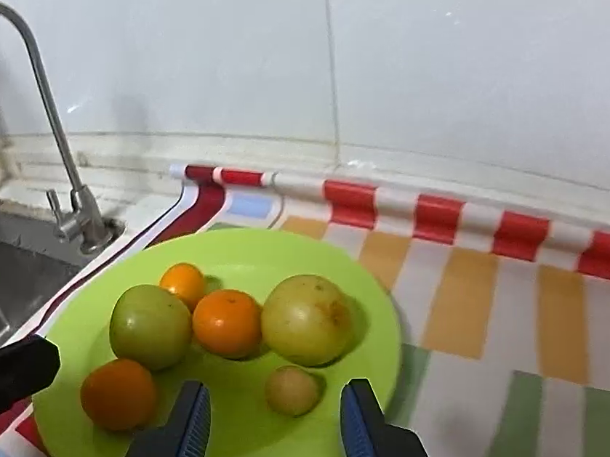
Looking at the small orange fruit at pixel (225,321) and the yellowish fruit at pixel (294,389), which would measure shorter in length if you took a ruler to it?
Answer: yellowish fruit
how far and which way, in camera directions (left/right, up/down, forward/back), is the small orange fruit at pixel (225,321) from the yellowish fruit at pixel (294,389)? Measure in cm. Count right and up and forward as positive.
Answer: (-3.7, +3.0, +2.9)
